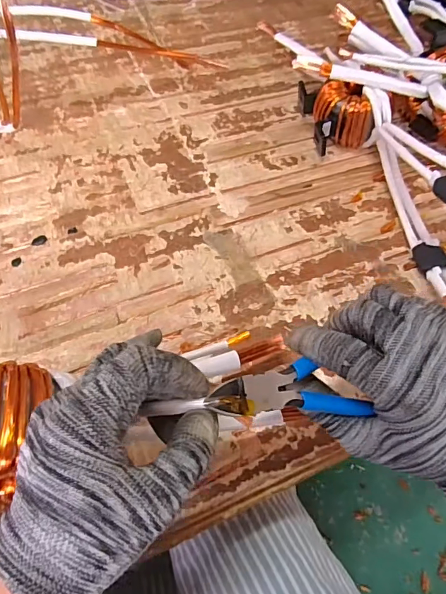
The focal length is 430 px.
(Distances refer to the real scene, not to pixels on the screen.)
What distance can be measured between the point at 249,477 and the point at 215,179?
11.94 inches

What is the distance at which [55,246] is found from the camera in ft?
1.307

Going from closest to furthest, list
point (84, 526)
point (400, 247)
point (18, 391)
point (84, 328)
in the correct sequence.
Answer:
point (84, 526) < point (18, 391) < point (84, 328) < point (400, 247)

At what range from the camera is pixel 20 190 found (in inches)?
17.20

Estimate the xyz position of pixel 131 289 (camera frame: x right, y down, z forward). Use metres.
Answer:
(-0.081, -0.007, 0.377)

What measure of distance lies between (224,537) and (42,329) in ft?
0.777

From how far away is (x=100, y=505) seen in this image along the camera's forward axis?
6.69 inches

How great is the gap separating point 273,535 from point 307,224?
0.290 metres

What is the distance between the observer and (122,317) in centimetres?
36.3

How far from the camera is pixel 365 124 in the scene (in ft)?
1.532

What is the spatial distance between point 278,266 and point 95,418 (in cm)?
26.0

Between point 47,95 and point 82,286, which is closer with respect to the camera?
point 82,286

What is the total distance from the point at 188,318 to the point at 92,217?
0.149 m

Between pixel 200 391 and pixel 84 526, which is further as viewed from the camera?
pixel 200 391

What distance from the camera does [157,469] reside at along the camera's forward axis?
18.3 cm

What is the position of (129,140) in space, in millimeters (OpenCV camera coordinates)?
(-107, -179, 489)

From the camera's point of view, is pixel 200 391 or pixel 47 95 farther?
pixel 47 95

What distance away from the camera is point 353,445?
23.2 cm

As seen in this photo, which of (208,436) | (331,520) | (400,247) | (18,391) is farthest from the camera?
(331,520)

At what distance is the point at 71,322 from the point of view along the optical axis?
0.356 meters

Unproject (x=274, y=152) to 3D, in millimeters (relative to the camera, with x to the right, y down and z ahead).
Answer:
(60, -168, 493)

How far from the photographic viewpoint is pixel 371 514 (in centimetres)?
94.2

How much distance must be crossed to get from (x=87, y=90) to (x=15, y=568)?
1.746 ft
